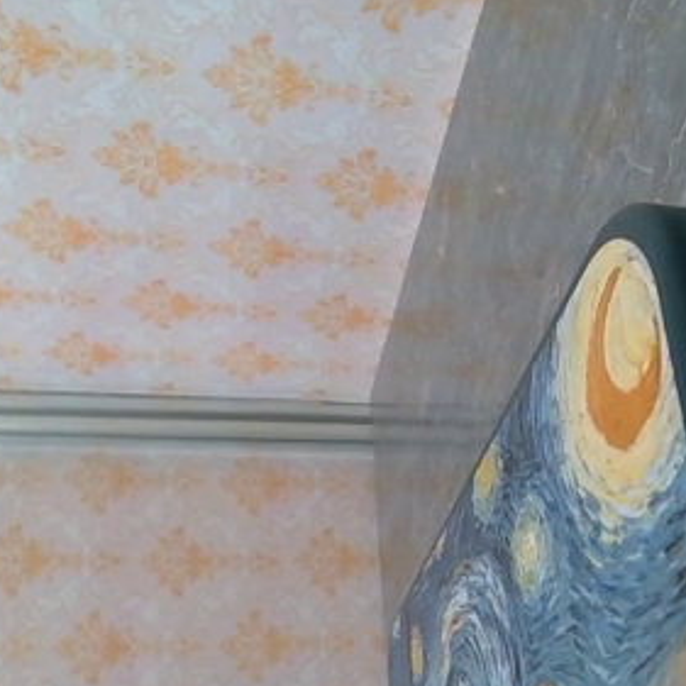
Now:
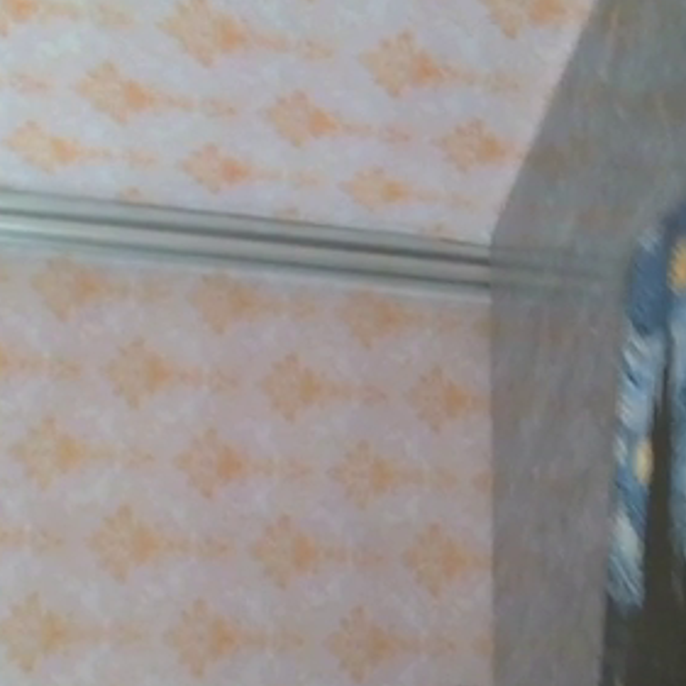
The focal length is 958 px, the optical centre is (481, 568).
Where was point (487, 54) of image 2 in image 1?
[337, 234]
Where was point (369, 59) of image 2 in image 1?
[222, 246]
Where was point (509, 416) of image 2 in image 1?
[394, 579]
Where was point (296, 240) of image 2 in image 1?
[176, 414]
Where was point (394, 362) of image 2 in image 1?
[283, 527]
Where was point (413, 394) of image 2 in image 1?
[305, 557]
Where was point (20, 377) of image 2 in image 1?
out of view
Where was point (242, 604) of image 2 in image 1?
out of view
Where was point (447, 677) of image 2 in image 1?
out of view
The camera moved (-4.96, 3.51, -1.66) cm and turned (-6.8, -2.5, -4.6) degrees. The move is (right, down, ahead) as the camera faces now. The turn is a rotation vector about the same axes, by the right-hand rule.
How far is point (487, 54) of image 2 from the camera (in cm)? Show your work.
Same point in image 1: (337, 234)
Lens distortion: small
With the camera's turn undone = (337, 234) rotated by (6.8, 2.5, 4.6) degrees = (406, 93)
Disparity in x = 406 - 487 = -81 px
Pixels from centre = 406 - 481 = -75 px
Depth = (focal length × move right - pixels from centre × move ahead) / disparity = (958 × (-4.96) - (-75) × (-1.66)) / (-81) = (-4751.68 - 124.5) / (-81) = -4876.18 / (-81) = 60.2 cm
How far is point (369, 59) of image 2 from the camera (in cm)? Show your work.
Same point in image 1: (222, 246)
Lens distortion: small
With the camera's turn undone = (222, 246) rotated by (6.8, 2.5, 4.6) degrees = (287, 99)
Disparity in x = 287 - 369 = -82 px
Pixels from centre = 287 - 481 = -194 px
Depth = (focal length × move right - pixels from centre × move ahead) / disparity = (958 × (-4.96) - (-194) × (-1.66)) / (-82) = (-4751.68 - 322.04) / (-82) = -5073.72 / (-82) = 61.9 cm
